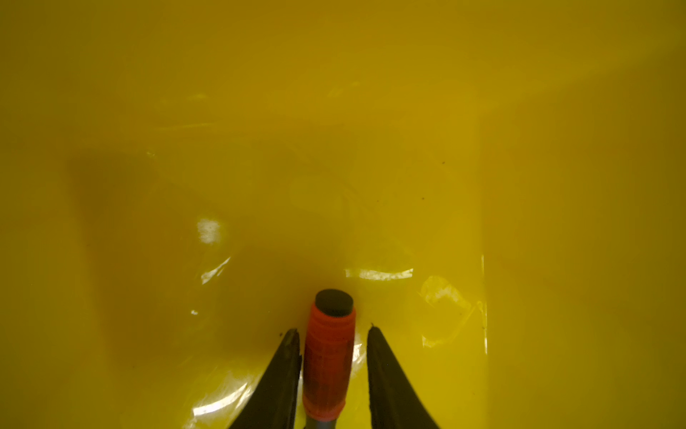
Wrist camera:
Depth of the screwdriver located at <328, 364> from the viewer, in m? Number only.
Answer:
0.085
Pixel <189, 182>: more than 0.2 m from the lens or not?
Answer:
no
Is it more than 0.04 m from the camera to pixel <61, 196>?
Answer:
yes
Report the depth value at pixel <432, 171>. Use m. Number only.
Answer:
0.105
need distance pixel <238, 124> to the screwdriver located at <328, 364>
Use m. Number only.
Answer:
0.086
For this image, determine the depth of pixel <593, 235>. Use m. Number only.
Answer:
0.075
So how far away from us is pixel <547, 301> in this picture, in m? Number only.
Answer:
0.093
